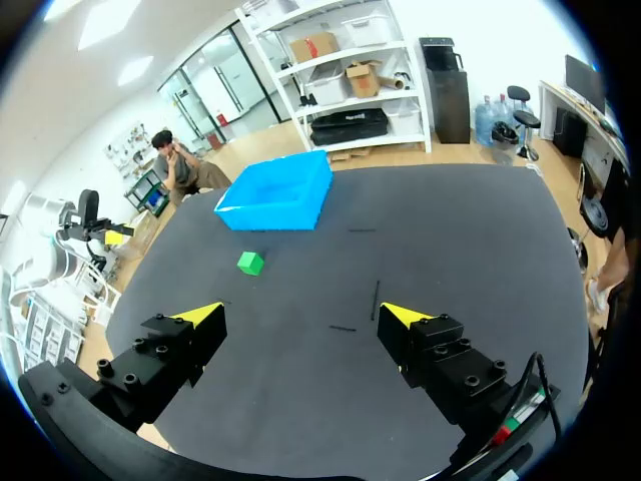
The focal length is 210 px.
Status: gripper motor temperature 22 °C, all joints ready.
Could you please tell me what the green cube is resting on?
The green cube is on the dark grey table.
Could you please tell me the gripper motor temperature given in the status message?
22 °C
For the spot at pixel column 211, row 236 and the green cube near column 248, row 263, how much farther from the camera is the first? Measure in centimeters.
15.6
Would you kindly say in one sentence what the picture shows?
It shows a robot gripper's view of a grey table with objects on it, in a bright, workshop-like room.
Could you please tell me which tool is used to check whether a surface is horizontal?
A spirit level
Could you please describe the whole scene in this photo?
Two black gripper fingers with yellow tips reach over a dark grey table that holds a bright blue bin, a small green cube and a few thin dark marks. Behind the table is a bright room with white shelves of boxes and containers, and a person is sitting near the left side. Glass panels, water bottles, a black stool and a desk with a monitor are also visible.
